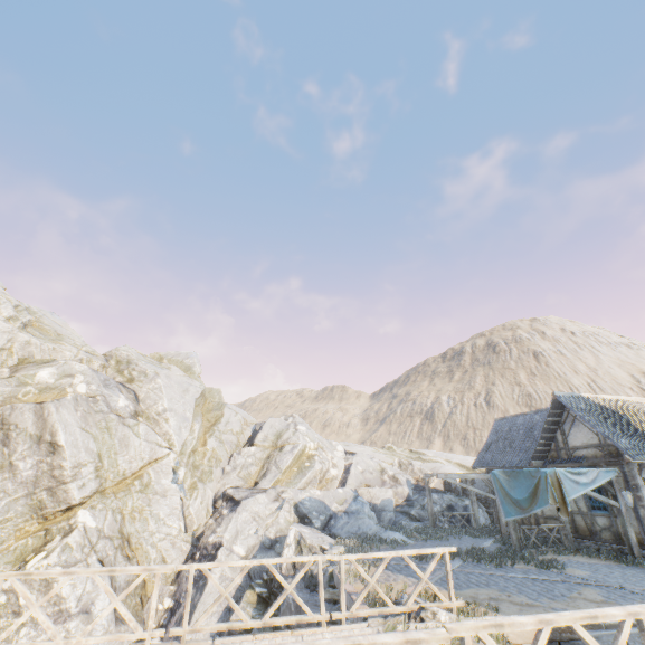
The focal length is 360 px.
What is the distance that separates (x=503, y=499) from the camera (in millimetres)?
15464

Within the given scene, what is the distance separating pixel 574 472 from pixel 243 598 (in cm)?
1389

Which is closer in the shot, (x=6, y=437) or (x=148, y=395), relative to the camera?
(x=6, y=437)

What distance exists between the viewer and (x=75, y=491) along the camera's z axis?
16.7 meters

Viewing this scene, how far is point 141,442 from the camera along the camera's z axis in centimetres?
2039

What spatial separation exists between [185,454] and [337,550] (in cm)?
1200

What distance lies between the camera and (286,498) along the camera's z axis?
21.1 meters

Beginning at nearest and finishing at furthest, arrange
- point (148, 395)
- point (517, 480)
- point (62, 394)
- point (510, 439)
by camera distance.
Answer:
1. point (517, 480)
2. point (62, 394)
3. point (510, 439)
4. point (148, 395)

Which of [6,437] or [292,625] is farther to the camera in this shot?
[6,437]

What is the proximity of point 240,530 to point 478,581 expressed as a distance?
12200mm

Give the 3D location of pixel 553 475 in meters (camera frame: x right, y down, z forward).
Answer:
(8.58, 5.68, 13.57)

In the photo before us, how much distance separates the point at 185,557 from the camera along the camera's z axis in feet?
60.5

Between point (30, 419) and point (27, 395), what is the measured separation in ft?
5.94

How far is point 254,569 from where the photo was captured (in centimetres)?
1735

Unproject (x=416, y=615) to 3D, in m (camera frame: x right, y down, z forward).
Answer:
(1.93, 6.04, 7.63)

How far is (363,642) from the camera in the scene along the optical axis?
12.0 ft

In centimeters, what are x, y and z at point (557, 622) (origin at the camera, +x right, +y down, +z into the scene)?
(270, 344, 426)

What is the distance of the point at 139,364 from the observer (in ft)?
82.6

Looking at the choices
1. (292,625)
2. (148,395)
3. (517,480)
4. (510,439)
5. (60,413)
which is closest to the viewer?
(292,625)

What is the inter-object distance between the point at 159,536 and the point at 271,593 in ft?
22.2

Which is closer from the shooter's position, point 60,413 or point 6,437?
point 6,437

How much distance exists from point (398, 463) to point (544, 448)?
1469 centimetres

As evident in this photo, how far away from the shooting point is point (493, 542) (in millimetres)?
17429
